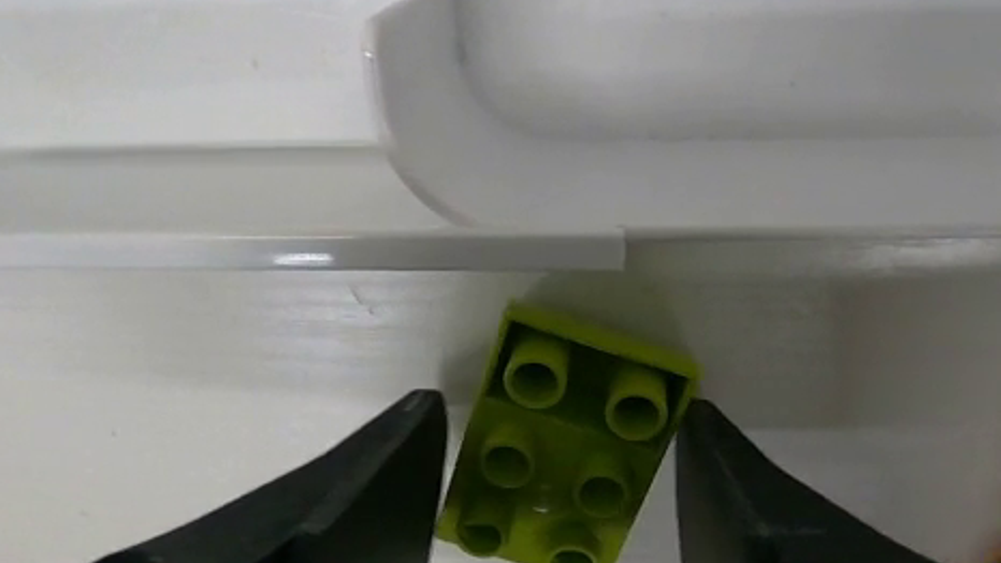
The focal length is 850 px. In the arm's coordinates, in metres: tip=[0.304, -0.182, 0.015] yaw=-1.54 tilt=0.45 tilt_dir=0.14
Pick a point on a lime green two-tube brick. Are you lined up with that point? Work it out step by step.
Lime green two-tube brick: pixel (581, 402)
Going straight down, the gripper lands at: (549, 413)
Offset right in the image ≈ 0.005 m
Offset up in the image ≈ 0.006 m
Image right, in the arm's axes = (cos(yaw), sin(yaw)) = (cos(-1.54), sin(-1.54)) = (0.031, -1.000)
Image up, in the arm's axes = (-sin(yaw), cos(yaw)) = (1.000, 0.031)
Move = offset right * image right + offset up * image up = 0.005 * (0.031, -1.000) + 0.006 * (1.000, 0.031) = (0.006, -0.005) m
New position = tip + move = (0.304, -0.182) + (0.006, -0.005) = (0.310, -0.187) m
Length of the move = sqrt(0.006^2 + (-0.005)^2) = 0.008 m
Lined up (within 0.02 m)? 0.008 < 0.02, so yes
